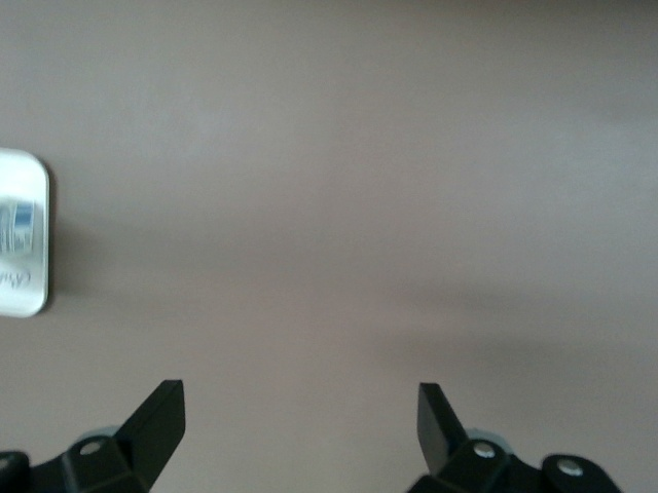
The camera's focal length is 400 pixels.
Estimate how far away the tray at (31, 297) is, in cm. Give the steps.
True size ≈ 22.3 cm
Opposite edges: (25, 152), (25, 316)
Size in the image = 316 − 152 = 164 px
Distance from the camera = focal length × true size ÷ size in the image = 400 × 22.3 ÷ 164 = 54.4 cm
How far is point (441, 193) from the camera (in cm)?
51.8
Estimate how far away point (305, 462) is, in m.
0.584
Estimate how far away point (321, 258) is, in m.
0.534
